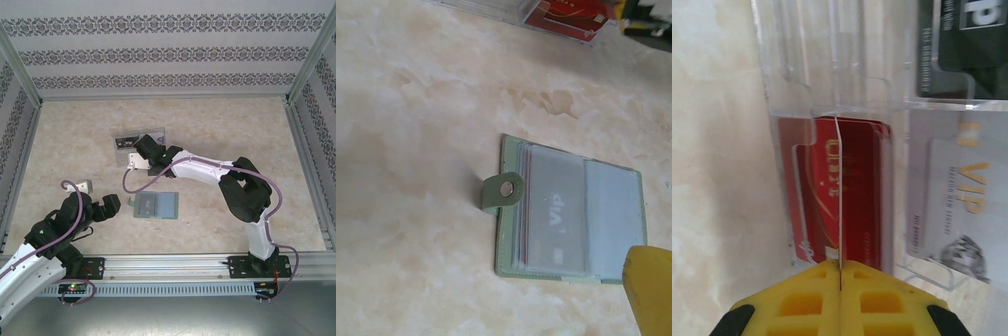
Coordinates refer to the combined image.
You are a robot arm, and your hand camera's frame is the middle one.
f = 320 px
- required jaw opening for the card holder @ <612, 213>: 10.2 cm.
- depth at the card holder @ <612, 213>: 27.6 cm.
